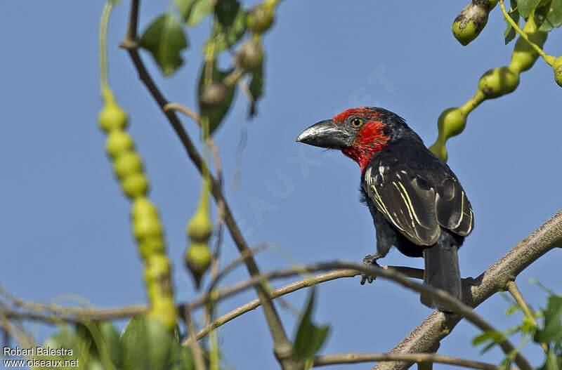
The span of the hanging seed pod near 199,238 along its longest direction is 6.2 centimetres.
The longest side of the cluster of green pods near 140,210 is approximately 14.5 centimetres.
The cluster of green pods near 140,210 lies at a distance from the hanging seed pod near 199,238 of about 3.8 centimetres.
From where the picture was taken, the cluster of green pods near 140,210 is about 65.9 centimetres away.
